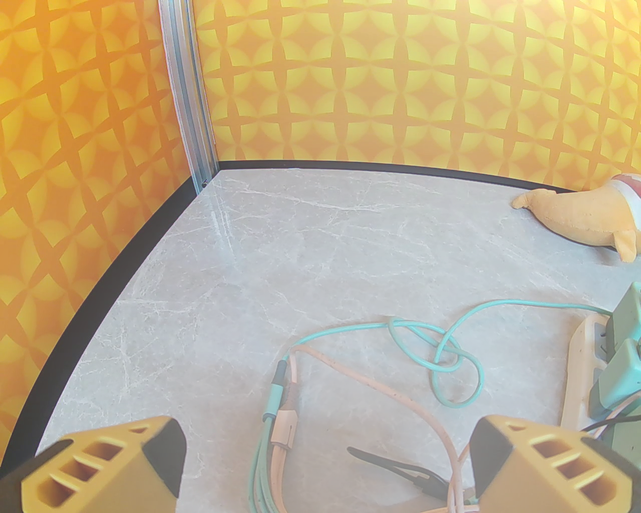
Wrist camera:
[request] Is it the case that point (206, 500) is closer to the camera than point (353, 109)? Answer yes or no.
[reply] Yes.
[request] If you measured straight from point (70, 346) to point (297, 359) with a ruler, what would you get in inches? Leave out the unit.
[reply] 8.7
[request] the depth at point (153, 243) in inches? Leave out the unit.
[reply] 14.3
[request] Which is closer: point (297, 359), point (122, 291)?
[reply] point (297, 359)
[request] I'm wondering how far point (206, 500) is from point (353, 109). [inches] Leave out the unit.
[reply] 17.1
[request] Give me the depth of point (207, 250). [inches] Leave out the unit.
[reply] 12.2
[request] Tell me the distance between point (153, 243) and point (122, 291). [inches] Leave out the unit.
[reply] 4.0
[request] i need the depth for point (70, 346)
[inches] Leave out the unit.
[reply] 9.4
